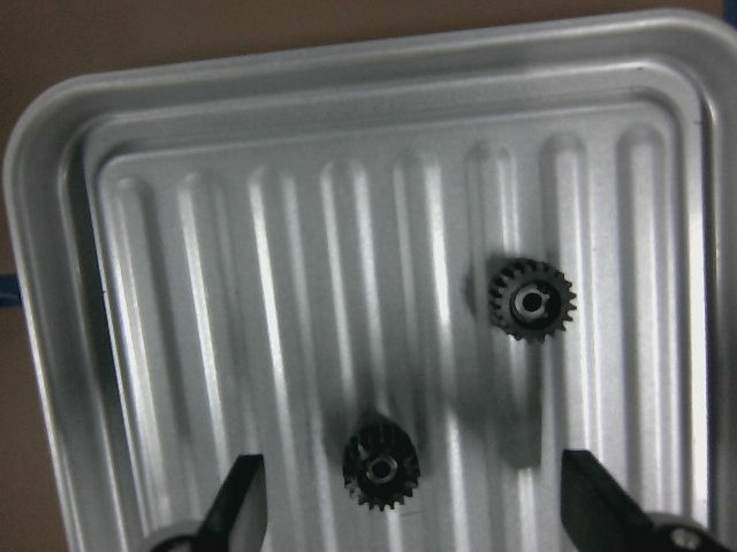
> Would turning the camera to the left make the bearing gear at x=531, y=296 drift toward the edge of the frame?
yes
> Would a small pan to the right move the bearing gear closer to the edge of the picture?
no
